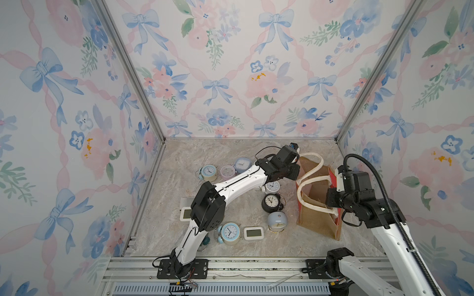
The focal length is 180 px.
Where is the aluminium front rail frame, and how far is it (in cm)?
(229, 271), 76.4 cm
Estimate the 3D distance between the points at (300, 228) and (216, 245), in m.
0.40
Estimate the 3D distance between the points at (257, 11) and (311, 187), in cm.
84.8
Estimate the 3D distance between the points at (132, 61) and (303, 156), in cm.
92.2
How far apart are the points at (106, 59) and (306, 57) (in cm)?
87.9
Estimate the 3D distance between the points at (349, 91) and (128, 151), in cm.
119.7
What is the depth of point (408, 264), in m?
0.40
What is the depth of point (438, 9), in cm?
64.7
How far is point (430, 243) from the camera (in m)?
0.66
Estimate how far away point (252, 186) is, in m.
0.60
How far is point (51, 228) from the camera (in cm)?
52.3
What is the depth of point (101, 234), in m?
0.72
